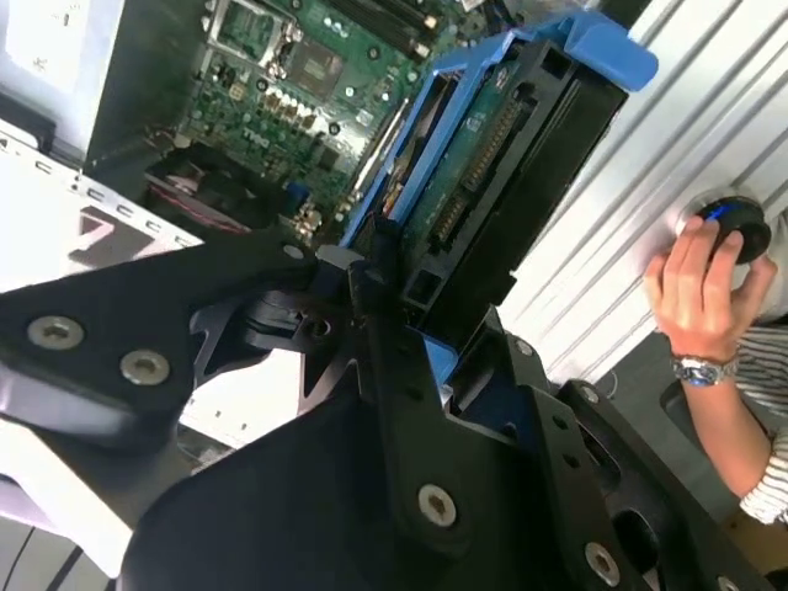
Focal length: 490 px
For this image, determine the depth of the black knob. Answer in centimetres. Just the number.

43.8

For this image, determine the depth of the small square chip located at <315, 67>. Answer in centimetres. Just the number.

42.7

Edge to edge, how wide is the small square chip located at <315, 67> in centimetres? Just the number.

4.3

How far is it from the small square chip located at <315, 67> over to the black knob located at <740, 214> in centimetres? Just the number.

40.4

